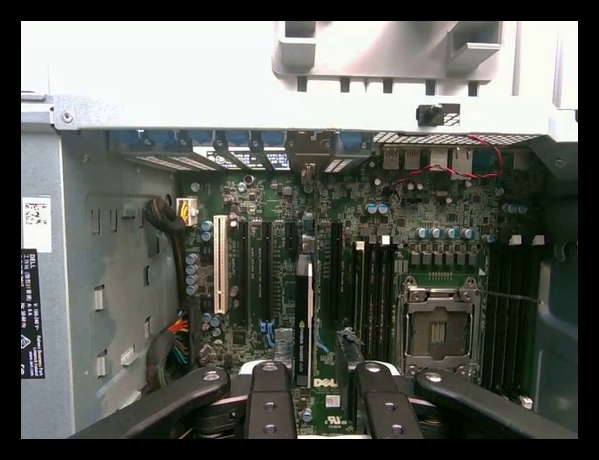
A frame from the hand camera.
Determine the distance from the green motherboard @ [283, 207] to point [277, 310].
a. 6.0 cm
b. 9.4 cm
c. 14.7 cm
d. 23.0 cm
b. 9.4 cm
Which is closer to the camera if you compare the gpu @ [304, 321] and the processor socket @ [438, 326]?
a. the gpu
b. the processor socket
a. the gpu
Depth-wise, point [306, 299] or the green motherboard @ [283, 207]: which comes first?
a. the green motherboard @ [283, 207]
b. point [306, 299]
b. point [306, 299]
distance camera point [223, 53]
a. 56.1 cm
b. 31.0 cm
b. 31.0 cm
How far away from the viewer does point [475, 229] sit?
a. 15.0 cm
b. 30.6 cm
b. 30.6 cm
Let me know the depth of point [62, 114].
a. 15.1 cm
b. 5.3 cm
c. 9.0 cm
a. 15.1 cm
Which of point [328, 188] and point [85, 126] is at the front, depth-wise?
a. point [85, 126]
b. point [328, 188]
a. point [85, 126]
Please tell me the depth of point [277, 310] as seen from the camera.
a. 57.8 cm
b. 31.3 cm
b. 31.3 cm
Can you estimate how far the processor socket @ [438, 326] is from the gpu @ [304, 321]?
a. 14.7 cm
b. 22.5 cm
a. 14.7 cm
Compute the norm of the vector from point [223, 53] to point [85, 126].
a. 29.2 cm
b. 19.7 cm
b. 19.7 cm
